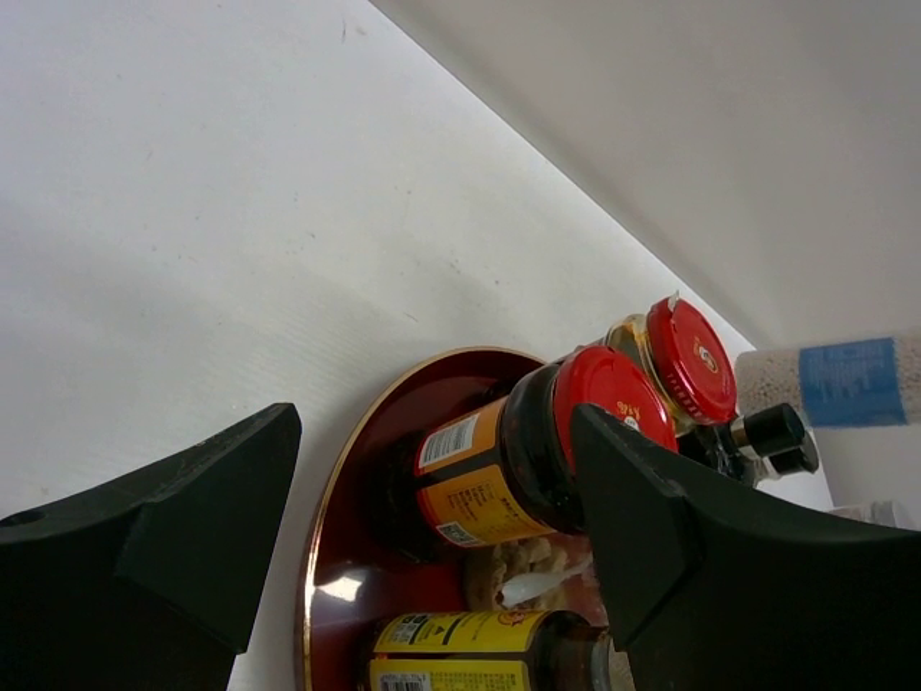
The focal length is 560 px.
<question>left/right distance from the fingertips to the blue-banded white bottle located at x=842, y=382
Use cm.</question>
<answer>right by 24.7</answer>
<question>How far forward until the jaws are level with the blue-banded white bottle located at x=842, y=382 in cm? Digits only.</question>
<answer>12.2</answer>
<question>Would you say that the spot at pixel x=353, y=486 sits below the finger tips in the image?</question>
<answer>yes</answer>
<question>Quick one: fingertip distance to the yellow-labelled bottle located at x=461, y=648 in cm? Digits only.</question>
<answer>10.5</answer>
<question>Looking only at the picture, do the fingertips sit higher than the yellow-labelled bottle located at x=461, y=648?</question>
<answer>yes</answer>
